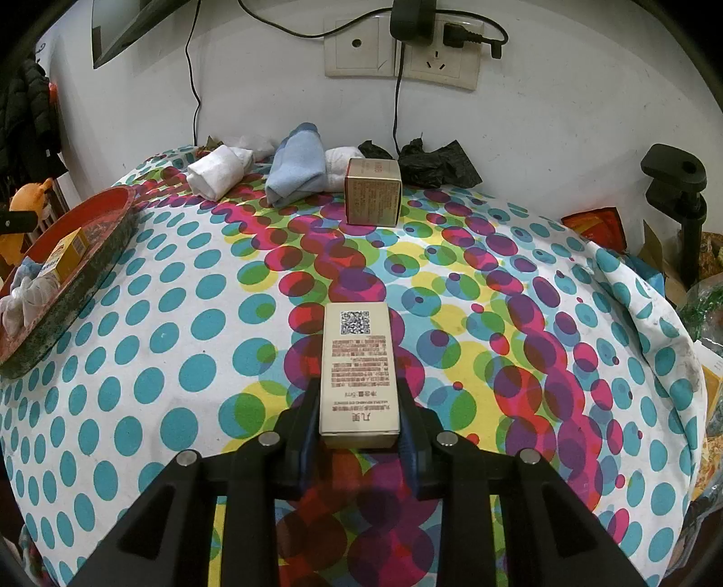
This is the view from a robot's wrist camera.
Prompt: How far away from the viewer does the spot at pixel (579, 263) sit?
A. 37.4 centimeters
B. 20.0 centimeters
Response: B. 20.0 centimeters

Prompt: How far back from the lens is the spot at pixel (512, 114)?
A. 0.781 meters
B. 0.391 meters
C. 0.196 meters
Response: C. 0.196 meters

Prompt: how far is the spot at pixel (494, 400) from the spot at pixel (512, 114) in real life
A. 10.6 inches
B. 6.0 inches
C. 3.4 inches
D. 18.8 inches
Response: A. 10.6 inches

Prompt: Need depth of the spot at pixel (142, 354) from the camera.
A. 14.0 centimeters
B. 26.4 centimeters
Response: A. 14.0 centimeters

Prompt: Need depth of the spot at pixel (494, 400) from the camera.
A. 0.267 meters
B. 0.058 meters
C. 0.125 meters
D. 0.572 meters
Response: C. 0.125 meters

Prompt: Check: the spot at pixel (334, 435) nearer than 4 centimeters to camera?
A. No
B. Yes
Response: A. No

